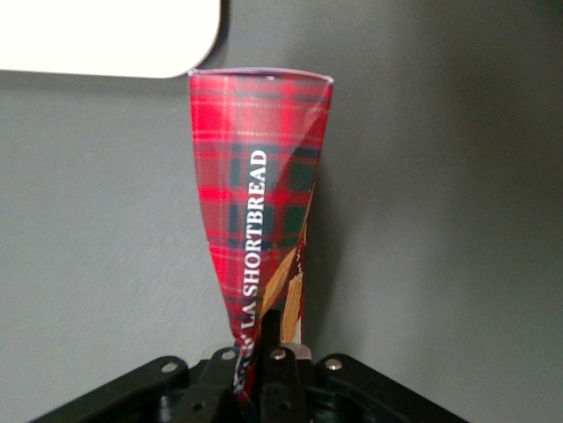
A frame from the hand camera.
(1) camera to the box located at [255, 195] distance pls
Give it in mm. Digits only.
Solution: 100
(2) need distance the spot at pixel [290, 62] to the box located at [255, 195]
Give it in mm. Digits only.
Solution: 135
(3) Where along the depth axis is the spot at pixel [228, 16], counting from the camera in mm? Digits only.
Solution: 199
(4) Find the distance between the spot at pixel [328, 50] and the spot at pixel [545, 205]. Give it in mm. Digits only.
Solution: 169
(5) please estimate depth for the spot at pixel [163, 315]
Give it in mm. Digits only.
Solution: 232
